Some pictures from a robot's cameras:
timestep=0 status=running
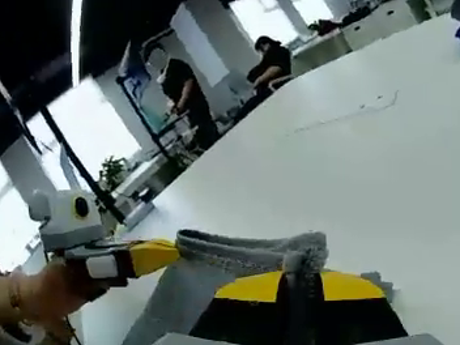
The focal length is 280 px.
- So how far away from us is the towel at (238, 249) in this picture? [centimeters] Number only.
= 19.2
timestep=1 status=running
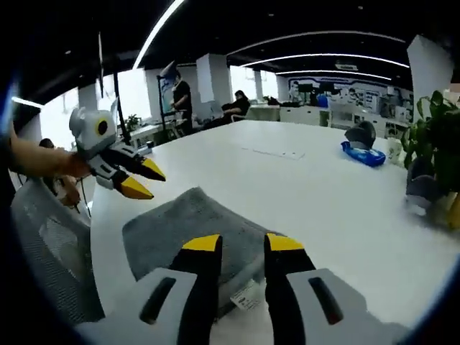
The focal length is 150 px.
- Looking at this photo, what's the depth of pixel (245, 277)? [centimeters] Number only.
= 14.3
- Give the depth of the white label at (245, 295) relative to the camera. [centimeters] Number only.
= 12.4
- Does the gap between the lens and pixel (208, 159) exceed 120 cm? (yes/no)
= No
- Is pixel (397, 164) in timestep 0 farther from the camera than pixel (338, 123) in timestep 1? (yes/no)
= No
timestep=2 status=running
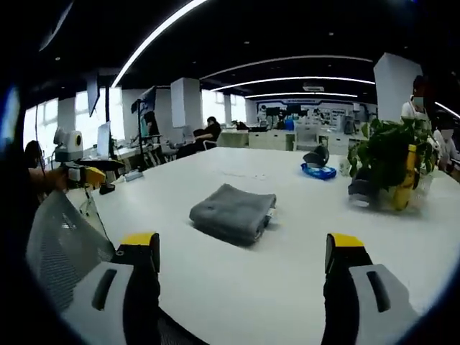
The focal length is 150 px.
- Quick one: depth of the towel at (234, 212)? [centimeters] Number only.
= 35.2
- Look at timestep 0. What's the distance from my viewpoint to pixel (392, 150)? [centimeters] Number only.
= 26.6
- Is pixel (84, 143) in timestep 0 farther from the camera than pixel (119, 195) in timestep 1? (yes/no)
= Yes
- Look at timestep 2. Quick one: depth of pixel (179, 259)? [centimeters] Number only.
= 24.8
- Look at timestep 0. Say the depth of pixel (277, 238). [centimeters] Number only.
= 28.6
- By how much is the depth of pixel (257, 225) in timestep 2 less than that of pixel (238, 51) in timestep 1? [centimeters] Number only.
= 362.3
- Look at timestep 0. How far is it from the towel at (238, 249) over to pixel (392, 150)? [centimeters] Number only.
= 20.3
